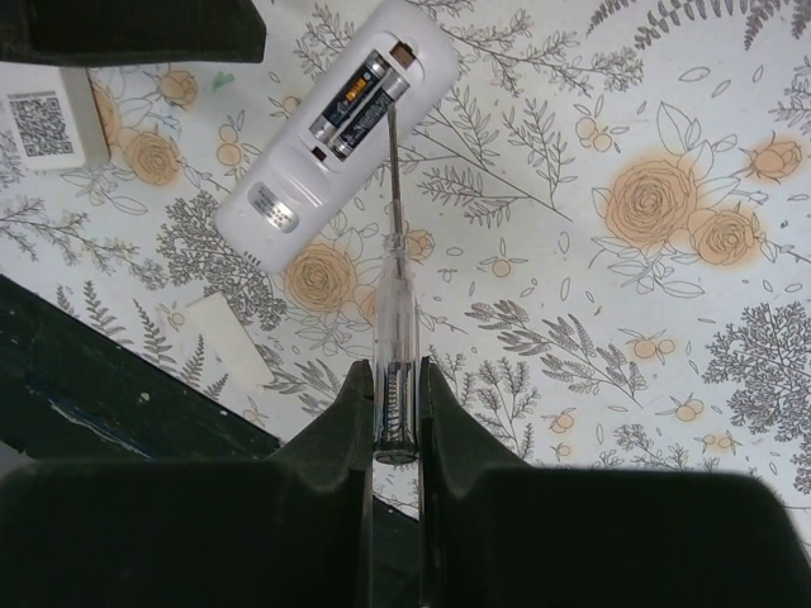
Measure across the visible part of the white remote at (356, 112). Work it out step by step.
Physical size ≈ 14.4 cm
Edge pixels: (237, 251), (435, 23)
Size in the image = √((435 − 237)² + (251 − 23)²) = 302 px
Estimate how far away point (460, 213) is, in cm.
25.0
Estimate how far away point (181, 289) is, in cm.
28.3
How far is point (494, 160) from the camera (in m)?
0.240
